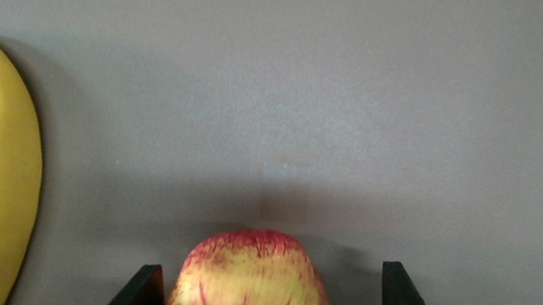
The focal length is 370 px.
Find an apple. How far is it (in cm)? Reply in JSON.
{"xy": [247, 297], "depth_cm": 13.0}
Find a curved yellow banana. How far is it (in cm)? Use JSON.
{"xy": [14, 146], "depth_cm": 16.7}
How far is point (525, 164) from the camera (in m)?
0.19
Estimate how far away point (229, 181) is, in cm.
18.7
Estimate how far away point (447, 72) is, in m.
0.20
